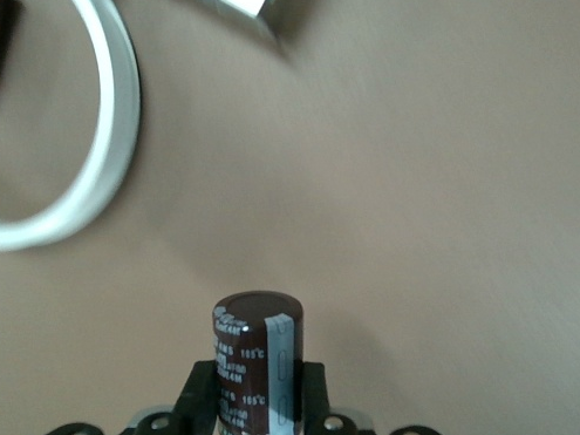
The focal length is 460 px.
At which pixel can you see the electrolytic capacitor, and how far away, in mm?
(254, 321), 141 mm

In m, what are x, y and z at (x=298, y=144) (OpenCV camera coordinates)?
(0.004, -0.036, 0.228)

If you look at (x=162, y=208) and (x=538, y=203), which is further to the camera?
(x=162, y=208)

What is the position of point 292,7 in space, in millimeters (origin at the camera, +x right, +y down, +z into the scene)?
(1, -102, 223)

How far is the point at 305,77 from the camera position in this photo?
0.736ft

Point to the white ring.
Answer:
(83, 157)

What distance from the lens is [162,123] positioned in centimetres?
24.3

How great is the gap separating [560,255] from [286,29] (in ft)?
0.546

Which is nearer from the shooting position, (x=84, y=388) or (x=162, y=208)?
(x=162, y=208)

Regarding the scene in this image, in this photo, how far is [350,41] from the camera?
0.715 feet

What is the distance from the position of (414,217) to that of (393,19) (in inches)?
3.65

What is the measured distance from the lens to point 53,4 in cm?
25.2

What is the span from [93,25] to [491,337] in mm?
243

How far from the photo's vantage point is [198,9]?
0.233 metres

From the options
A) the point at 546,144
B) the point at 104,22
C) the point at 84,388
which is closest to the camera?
the point at 546,144

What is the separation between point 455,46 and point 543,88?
43mm

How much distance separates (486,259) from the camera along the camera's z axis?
213 mm

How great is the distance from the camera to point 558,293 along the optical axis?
0.207 m

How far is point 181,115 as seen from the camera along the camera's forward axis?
0.788 feet
